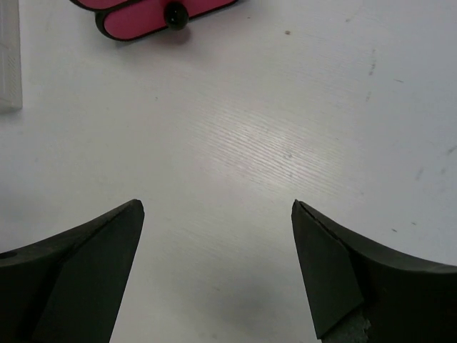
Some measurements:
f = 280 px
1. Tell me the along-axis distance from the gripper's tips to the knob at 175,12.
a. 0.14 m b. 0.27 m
b
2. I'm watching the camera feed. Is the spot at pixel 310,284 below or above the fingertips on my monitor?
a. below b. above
a
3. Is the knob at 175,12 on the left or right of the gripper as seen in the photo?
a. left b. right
a
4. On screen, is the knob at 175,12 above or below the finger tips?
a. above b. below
a
